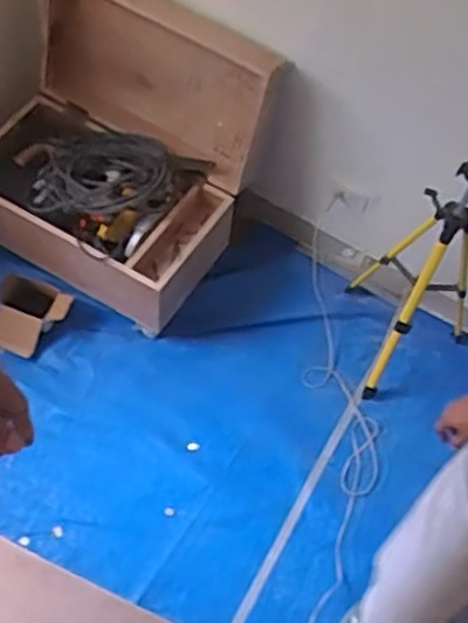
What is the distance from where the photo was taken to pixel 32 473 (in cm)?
204.6

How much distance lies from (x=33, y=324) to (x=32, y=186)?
381mm

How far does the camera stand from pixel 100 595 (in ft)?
4.065

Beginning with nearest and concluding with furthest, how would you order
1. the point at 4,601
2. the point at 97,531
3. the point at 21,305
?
the point at 4,601 < the point at 97,531 < the point at 21,305

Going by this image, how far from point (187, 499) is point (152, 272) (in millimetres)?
608

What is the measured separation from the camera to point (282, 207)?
2347 millimetres

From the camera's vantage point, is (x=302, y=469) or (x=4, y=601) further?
(x=302, y=469)

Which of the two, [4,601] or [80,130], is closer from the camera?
[4,601]

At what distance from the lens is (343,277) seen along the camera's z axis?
2.273 metres

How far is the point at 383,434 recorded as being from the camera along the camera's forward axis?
205.2cm

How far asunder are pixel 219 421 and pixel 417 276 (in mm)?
658

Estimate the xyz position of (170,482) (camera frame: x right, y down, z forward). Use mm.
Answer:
(-168, 452, 2034)

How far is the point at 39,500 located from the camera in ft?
6.634

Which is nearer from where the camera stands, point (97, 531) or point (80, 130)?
point (97, 531)

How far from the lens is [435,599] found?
1.239m

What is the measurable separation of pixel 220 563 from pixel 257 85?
1.215 m

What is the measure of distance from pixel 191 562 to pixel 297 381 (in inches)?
22.45

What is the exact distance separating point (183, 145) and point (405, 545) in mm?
1362

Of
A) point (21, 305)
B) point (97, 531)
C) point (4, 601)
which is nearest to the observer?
point (4, 601)

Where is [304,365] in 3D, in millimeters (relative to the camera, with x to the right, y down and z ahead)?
(202, 155, 2197)

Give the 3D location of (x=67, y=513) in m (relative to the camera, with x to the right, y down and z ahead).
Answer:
(-0.433, 0.528, 2.009)

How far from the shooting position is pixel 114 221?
6.897ft

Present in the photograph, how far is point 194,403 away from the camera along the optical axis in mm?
2136
